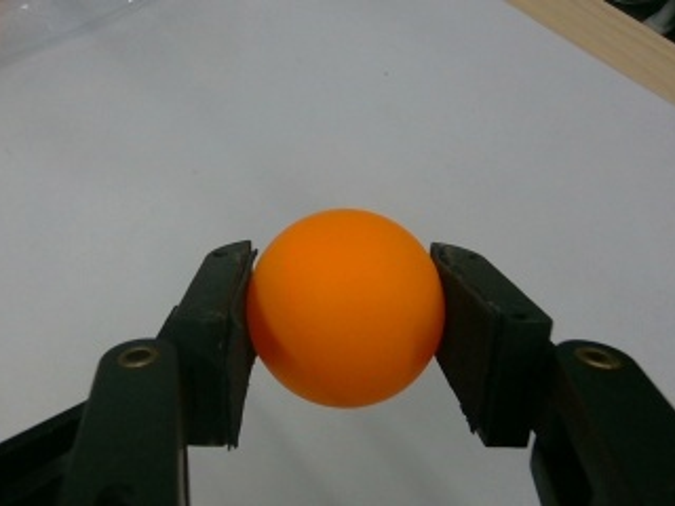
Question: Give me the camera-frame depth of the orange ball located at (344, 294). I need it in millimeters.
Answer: Depth: 72 millimeters.

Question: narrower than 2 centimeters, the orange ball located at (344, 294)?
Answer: Nope.

